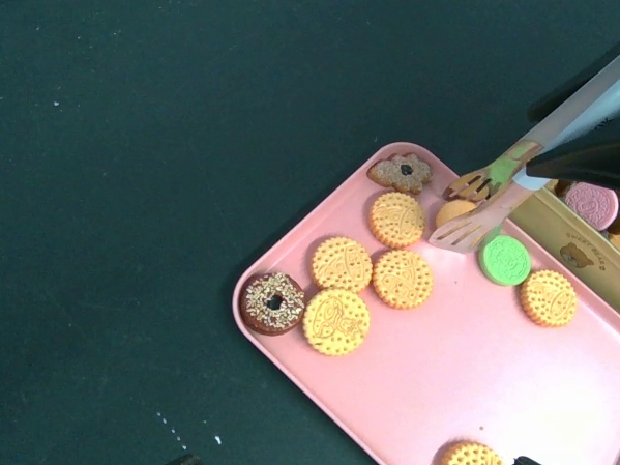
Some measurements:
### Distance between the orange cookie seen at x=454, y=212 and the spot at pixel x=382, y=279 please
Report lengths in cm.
7.5

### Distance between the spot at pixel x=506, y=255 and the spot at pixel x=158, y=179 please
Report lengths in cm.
28.6

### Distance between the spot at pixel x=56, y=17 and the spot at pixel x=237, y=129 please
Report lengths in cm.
19.0

